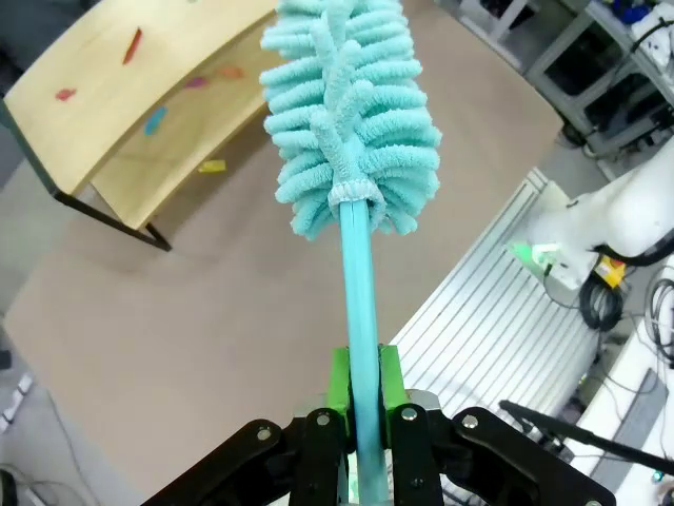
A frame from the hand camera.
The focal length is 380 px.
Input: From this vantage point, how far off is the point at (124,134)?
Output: Roughly 314 mm.
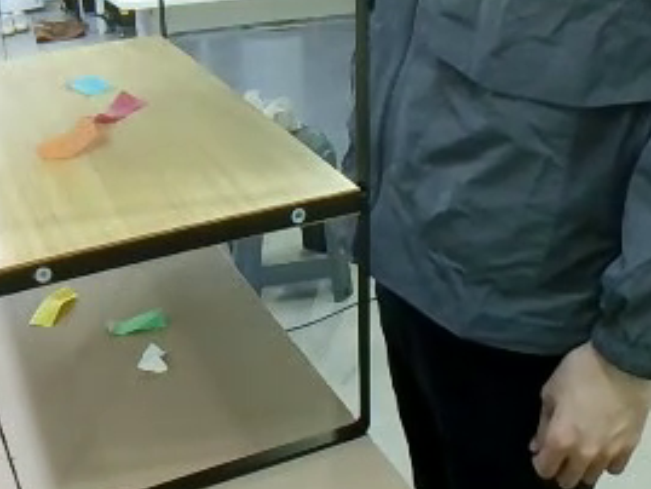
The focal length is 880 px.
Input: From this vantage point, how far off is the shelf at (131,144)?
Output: Roughly 516 mm.
